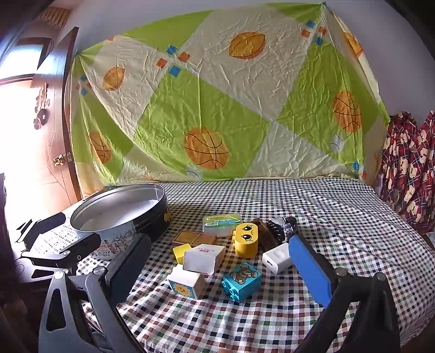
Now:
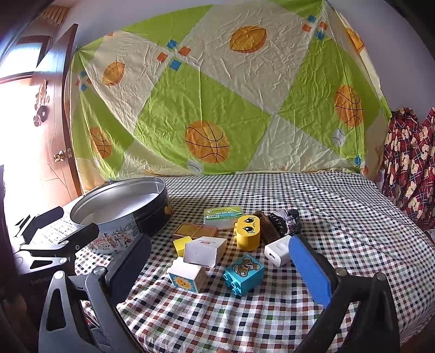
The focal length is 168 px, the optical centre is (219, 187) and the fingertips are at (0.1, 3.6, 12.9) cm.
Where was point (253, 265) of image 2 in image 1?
[250, 273]
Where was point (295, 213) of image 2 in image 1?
[293, 220]
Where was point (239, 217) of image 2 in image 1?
[237, 225]
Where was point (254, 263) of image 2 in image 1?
[252, 270]
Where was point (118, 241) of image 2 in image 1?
[118, 248]
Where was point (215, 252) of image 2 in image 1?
[213, 260]
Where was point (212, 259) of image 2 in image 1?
[211, 267]
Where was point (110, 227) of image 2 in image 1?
[110, 234]
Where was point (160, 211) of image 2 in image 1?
[160, 218]
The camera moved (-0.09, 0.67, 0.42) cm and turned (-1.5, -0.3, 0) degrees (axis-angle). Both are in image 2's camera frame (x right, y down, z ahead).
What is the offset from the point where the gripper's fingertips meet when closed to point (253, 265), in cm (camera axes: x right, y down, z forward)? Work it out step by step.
Same point in image 1: (250, 273)
Lens distortion: too large to triangulate
Depth by eye ≈ 18.3 cm
Right of the camera ≈ 4.1 cm
Down from the camera ≈ 9.5 cm
From the fingertips = (right, down, depth) − fingertips = (4.1, 9.5, 18.3) − (0.1, 3.6, 12.9) = (4.0, 5.9, 5.4) cm
Between the fingers? no
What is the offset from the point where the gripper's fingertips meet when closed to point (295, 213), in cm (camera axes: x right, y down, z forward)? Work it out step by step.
Same point in image 1: (293, 220)
Lens distortion: small
Corrected for the turn = (293, 220) rotated by (1.5, 0.3, 0) degrees = (294, 216)
Shift in y = 216 − 213 = 3 px, too small to triangulate
Depth by eye ≈ 26.3 cm
Right of the camera ≈ 13.1 cm
Down from the camera ≈ 4.5 cm
From the fingertips = (right, down, depth) − fingertips = (13.1, 4.5, 26.3) − (0.1, 3.6, 12.9) = (13.0, 0.9, 13.4) cm
Between the fingers? no
